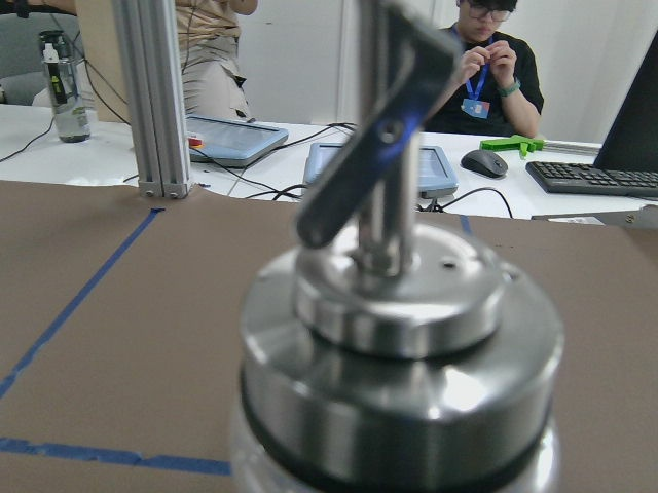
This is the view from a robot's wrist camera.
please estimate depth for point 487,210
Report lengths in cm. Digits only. 88.5
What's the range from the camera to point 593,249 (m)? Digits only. 0.584
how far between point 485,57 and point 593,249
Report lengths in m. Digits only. 1.048
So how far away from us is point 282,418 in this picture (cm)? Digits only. 16.6
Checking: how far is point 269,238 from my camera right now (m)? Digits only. 0.572
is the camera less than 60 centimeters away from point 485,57 No
